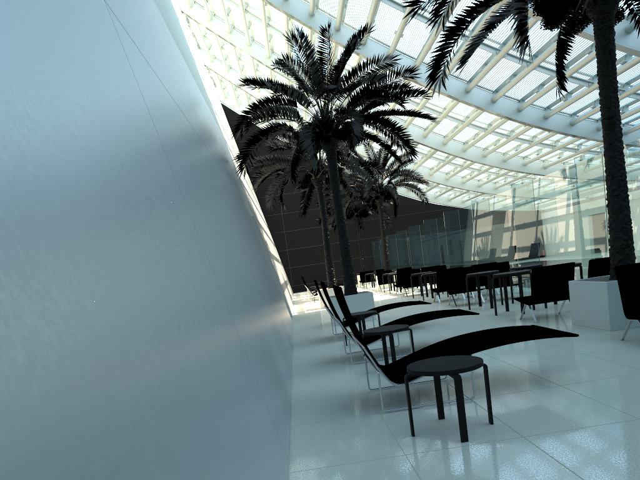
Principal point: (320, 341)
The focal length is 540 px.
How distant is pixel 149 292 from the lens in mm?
1958

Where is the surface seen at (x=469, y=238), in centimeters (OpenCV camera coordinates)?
(477, -329, 1744)

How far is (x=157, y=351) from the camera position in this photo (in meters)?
1.80

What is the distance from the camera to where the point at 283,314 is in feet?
37.8

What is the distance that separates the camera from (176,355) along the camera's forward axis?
2.00 m

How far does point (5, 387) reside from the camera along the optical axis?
90 cm

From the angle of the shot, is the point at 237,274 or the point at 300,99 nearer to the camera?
the point at 237,274

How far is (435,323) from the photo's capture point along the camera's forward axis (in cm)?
1047

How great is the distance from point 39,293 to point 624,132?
2200 centimetres

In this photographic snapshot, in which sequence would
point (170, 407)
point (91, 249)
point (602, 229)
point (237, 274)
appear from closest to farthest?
point (91, 249) → point (170, 407) → point (237, 274) → point (602, 229)

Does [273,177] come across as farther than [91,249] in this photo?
Yes

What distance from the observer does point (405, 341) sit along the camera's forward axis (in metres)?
8.74

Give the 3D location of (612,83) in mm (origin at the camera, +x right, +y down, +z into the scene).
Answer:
(3891, -3428, 7241)

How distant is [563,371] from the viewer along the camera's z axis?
5.37 m

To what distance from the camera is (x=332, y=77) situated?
1200 cm

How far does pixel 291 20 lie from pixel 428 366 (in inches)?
786

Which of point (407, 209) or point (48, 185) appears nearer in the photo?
point (48, 185)

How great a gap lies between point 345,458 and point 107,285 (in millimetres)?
2577

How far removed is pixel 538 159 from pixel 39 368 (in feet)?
84.4

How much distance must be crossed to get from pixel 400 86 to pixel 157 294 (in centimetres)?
1276

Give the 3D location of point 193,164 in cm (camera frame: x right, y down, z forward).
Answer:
(-118, -165, 506)

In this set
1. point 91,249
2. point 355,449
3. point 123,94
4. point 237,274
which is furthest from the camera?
point 237,274

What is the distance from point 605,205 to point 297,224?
2866 centimetres
